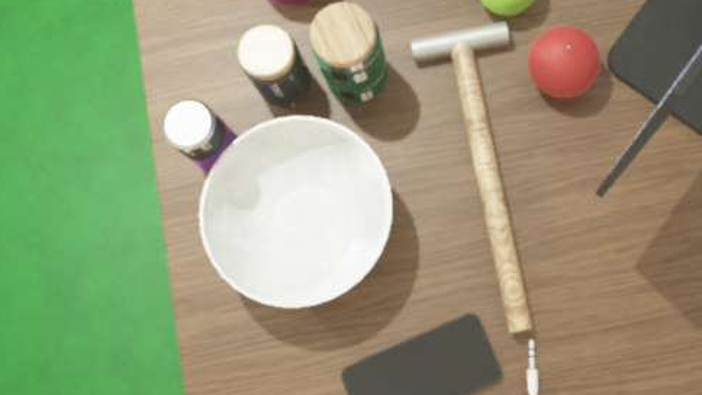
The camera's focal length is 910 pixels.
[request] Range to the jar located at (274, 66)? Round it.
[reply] ~0.94m.
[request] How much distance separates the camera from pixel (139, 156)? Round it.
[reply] ~1.88m.
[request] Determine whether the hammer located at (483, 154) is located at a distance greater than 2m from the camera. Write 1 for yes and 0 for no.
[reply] 0
